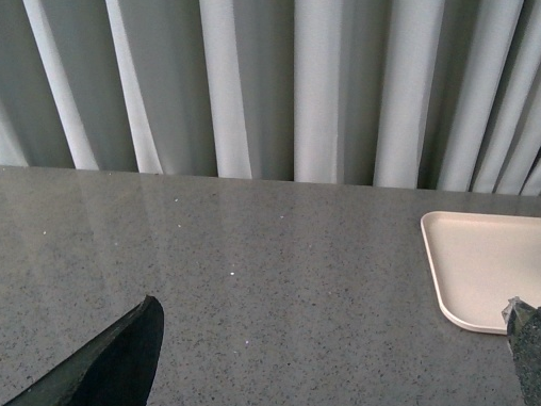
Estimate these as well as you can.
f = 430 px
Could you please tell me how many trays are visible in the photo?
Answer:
One tray
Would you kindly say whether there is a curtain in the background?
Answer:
Yes, there is.
how far is the point at <453, 63> from the pale pink tray near <486, 271> in real life
Answer in centimeters. Roughly is fine.
Answer:
around 30 centimetres
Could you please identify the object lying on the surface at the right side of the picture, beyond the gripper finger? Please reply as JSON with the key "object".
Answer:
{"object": "pale pink tray"}
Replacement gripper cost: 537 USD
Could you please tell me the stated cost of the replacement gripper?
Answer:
The replacement gripper costs 537 USD.
